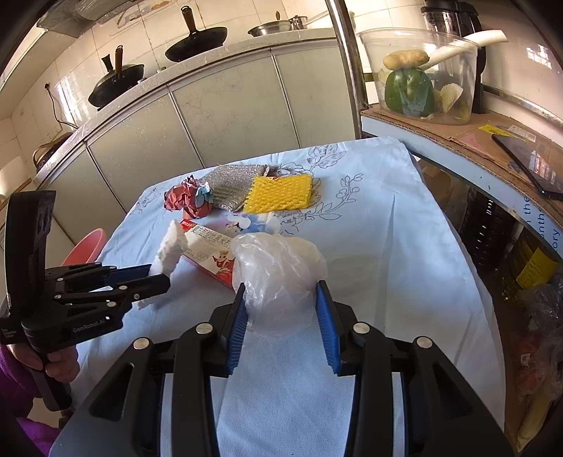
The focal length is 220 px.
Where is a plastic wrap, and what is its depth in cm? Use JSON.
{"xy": [280, 270], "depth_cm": 10.9}
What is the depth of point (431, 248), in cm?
14.3
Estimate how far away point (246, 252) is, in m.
0.118
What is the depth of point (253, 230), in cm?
23.5
